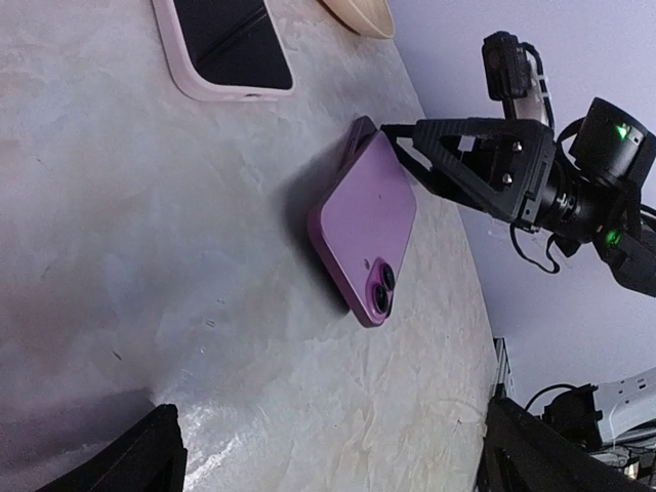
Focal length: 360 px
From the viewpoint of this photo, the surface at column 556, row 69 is 16.8 in away.
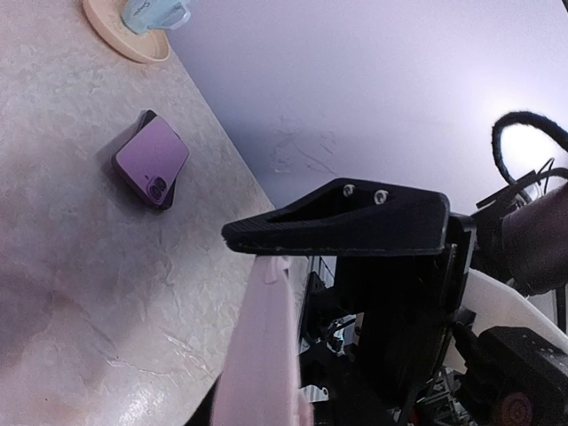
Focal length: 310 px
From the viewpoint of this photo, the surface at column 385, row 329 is 5.5 in away.
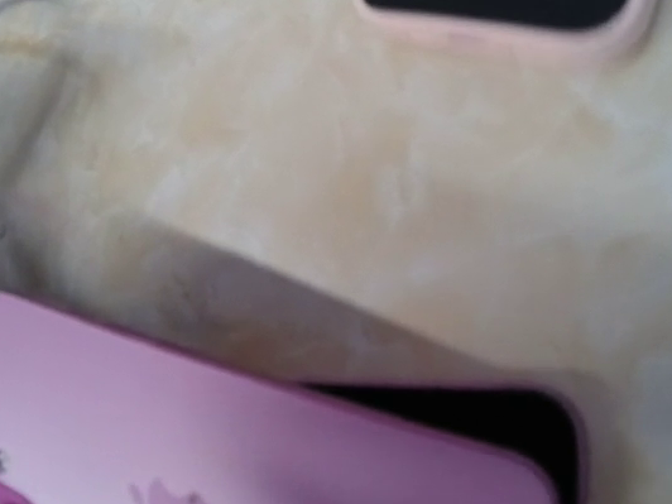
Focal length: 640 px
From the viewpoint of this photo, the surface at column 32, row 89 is 10.0 in away.
